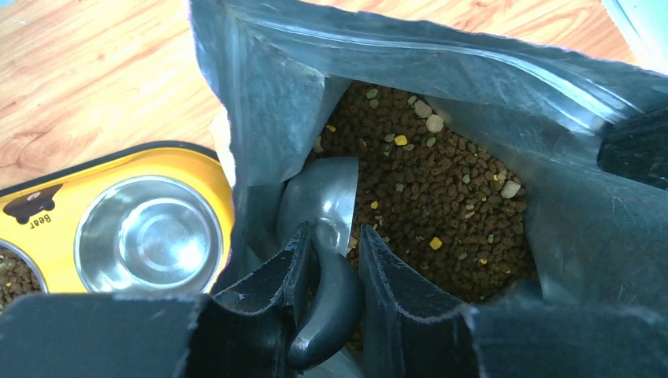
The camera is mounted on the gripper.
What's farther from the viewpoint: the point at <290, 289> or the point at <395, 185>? The point at <395, 185>
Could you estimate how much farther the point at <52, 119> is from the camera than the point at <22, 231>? Approximately 4.8 centimetres
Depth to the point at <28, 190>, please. Approximately 35.8 centimetres
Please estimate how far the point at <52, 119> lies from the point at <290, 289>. Approximately 42.6 centimetres
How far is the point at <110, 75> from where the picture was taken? Approximately 37.1 centimetres
